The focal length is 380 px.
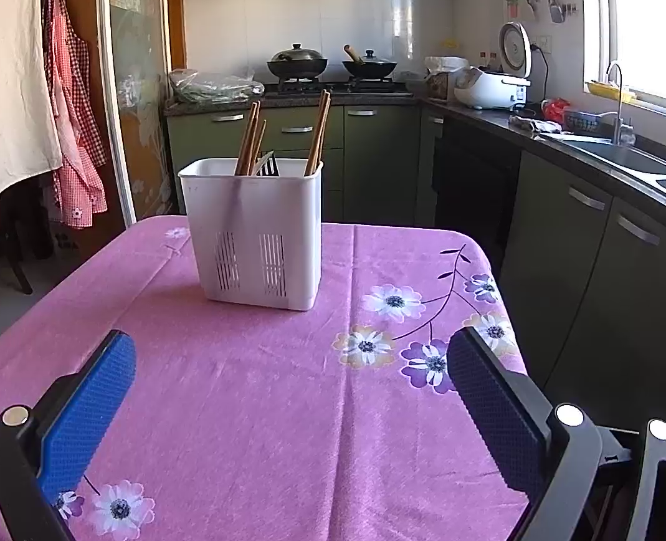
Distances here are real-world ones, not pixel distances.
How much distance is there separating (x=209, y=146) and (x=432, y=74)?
1.139 metres

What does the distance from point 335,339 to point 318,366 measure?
4.2 centimetres

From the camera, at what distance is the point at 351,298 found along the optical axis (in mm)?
449

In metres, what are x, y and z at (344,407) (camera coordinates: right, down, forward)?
(0.012, 0.116, 0.311)

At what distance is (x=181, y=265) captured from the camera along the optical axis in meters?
0.506

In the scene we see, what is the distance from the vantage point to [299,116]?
171.4 cm

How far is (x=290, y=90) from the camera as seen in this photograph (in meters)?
1.852

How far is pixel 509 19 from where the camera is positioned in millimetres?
1549

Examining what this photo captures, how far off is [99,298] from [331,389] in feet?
1.039

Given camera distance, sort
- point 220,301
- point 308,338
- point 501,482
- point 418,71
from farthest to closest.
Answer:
point 418,71
point 220,301
point 308,338
point 501,482

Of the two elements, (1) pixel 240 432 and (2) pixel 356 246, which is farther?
(2) pixel 356 246

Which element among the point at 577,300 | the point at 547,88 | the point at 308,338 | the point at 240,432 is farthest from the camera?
the point at 547,88

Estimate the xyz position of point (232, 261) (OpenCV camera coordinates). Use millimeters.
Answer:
(-106, -9, 400)

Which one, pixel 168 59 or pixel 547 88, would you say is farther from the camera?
pixel 168 59

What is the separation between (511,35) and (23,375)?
1.916m

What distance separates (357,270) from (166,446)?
12.71 inches

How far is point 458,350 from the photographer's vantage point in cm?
10.8

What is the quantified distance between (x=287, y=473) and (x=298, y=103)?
1710mm

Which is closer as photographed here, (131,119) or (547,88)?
(131,119)

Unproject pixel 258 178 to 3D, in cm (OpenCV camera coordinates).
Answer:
(-6.8, -8.5, 34.3)

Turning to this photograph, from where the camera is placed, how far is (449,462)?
0.855ft

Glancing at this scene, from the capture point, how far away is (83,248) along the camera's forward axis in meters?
1.328

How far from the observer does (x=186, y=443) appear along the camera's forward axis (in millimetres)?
269
